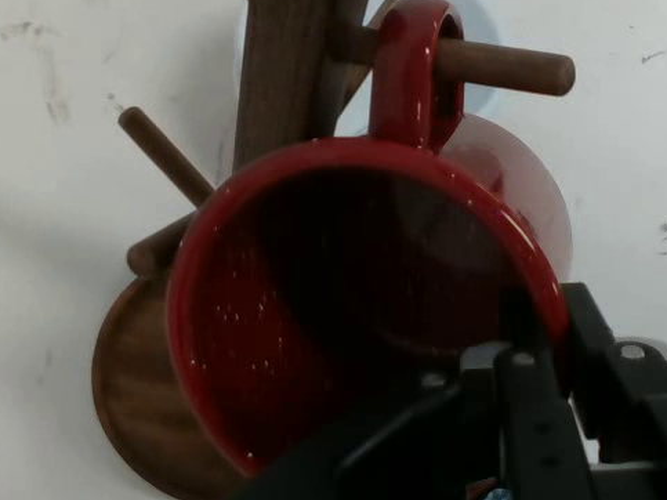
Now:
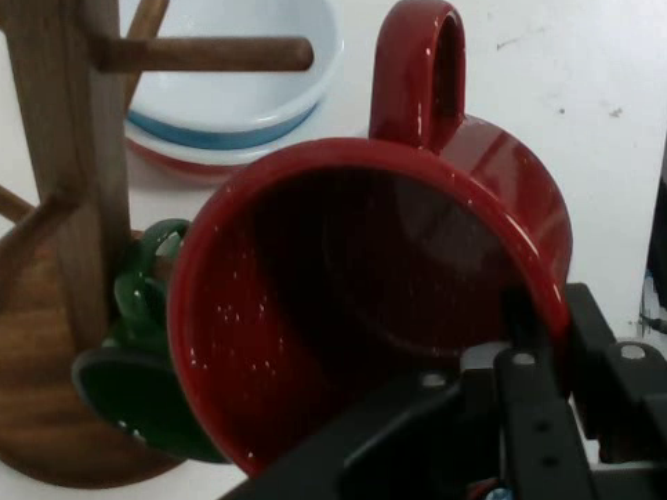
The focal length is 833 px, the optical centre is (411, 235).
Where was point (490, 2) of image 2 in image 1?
[633, 13]
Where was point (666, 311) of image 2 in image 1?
out of view
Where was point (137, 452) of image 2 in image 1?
hidden
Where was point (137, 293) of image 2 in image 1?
hidden
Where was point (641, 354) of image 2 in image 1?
on the gripper
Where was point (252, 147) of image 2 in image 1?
hidden
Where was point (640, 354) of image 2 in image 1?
on the gripper
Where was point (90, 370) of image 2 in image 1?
hidden
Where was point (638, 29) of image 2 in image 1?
out of view
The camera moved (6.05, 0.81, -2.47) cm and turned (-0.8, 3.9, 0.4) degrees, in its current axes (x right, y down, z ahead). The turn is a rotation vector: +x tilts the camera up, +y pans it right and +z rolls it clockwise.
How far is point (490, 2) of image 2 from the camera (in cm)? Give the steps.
Same point in image 1: (633, 13)
Lens distortion: small
With the camera's turn undone = (633, 13) rotated by (0.8, -3.9, -0.4) degrees = (572, 3)
Disparity in x = 572 - 490 = 82 px
Pixels from centre = 572 - 411 = 161 px
Depth = (focal length * move right - pixels from centre * move ahead) / disparity = (833 * 6.05 - 161 * (-2.47)) / 82 = (5039.65 - (-397.67)) / 82 = 5437.32 / 82 = 66.3 cm
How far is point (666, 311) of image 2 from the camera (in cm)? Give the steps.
Same point in image 1: out of view, so can't triangulate
Depth by eye: about 127.4 cm
